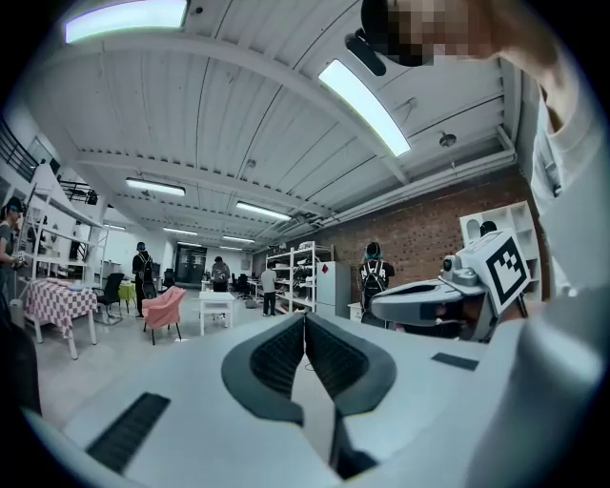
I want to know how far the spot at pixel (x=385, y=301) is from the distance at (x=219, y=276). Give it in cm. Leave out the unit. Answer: 402
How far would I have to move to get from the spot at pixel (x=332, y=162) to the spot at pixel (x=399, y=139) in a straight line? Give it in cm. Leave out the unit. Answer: 108
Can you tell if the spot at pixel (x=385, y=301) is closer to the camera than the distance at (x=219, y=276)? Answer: Yes.
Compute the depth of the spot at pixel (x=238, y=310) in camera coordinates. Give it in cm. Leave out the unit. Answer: 423
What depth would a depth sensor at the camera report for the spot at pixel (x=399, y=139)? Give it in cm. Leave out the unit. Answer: 109
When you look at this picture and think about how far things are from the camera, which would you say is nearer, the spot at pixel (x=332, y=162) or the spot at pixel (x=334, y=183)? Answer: spot at pixel (x=332, y=162)
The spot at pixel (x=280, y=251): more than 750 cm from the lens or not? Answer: No.
